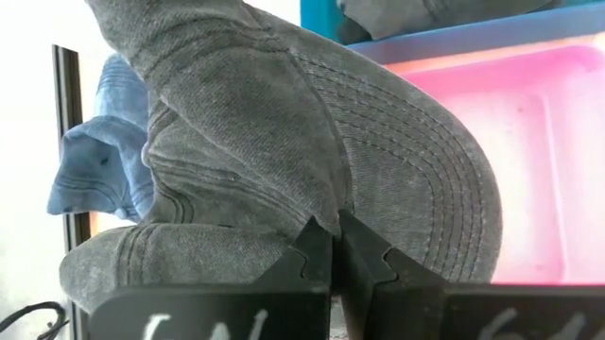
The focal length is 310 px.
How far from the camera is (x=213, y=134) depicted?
9.7 cm

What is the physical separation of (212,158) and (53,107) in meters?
0.42

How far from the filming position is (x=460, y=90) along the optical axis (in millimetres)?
268

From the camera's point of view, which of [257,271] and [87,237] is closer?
[257,271]

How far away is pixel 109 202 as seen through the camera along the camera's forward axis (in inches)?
14.64

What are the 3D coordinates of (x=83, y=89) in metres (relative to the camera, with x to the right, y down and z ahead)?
(-0.289, -0.110, 0.396)

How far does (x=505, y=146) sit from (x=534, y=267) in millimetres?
104

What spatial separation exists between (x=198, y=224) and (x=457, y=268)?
3.94 inches

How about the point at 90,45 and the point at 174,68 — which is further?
the point at 90,45

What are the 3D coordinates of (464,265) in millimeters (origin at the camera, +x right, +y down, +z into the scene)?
(61, 36, 117)

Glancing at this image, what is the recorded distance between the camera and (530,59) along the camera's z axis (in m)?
0.24

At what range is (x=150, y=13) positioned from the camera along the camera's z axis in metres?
0.09

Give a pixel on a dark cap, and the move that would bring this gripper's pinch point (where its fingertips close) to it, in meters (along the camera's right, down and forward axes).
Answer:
(312, 161), offset (-0.008, -0.023, -0.011)

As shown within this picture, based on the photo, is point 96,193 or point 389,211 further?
point 96,193

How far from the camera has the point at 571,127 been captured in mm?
247

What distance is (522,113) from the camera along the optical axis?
0.844ft

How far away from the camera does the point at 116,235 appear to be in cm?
11.9

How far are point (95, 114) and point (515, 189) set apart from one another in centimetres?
42.3
